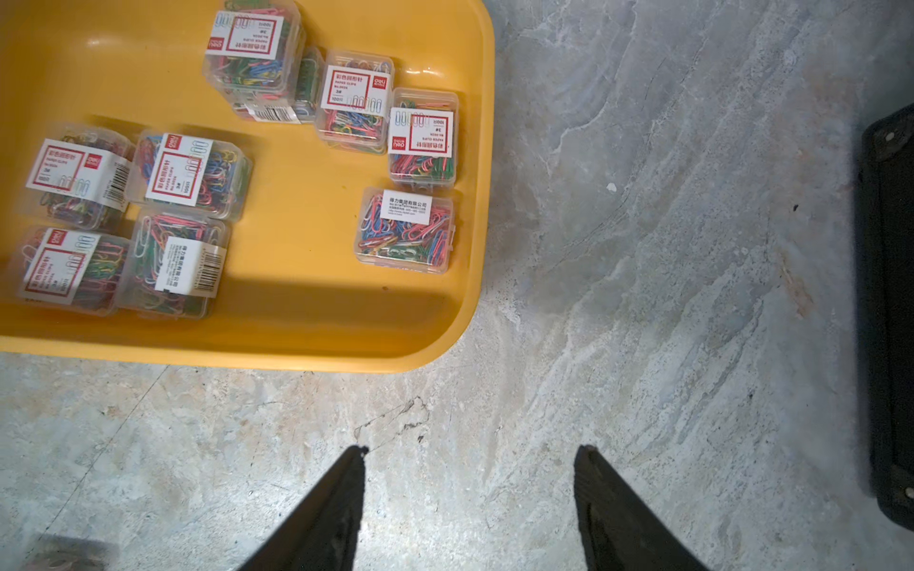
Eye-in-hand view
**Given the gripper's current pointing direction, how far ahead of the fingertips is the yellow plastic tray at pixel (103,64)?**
9.6 in

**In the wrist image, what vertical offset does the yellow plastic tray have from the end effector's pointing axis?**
Up: 4.7 in

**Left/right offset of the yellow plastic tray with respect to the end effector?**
Left: 11.7 in

